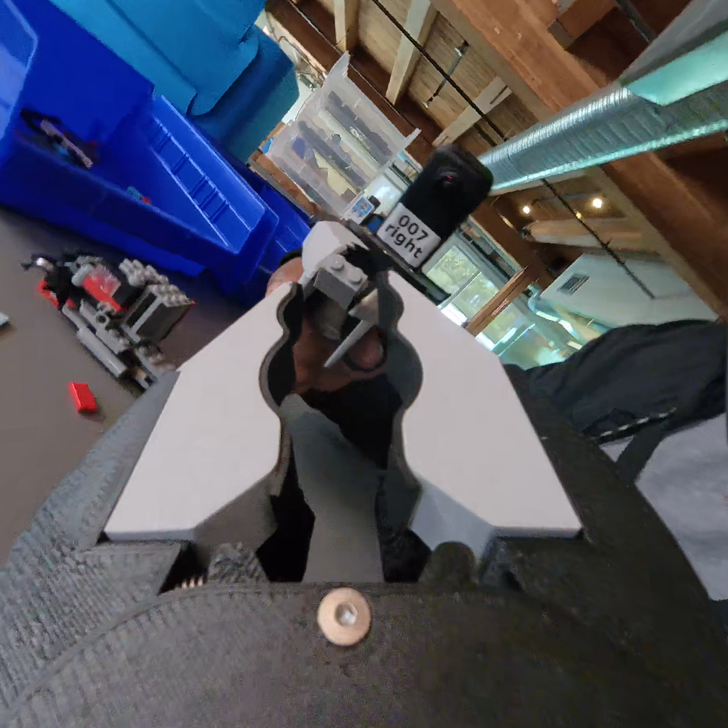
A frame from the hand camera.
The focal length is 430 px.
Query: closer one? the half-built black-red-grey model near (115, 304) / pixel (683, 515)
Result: the half-built black-red-grey model near (115, 304)
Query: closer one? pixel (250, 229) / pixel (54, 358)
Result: pixel (54, 358)
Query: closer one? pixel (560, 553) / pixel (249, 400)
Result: pixel (560, 553)
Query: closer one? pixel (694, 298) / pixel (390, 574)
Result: pixel (390, 574)
